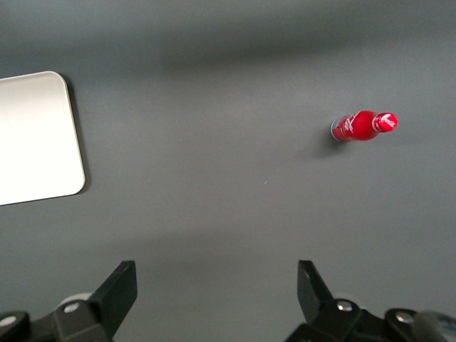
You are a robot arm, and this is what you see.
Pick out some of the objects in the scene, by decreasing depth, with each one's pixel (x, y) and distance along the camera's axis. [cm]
- white tray: [40, 158]; 59.6 cm
- red bottle: [363, 125]; 43.5 cm

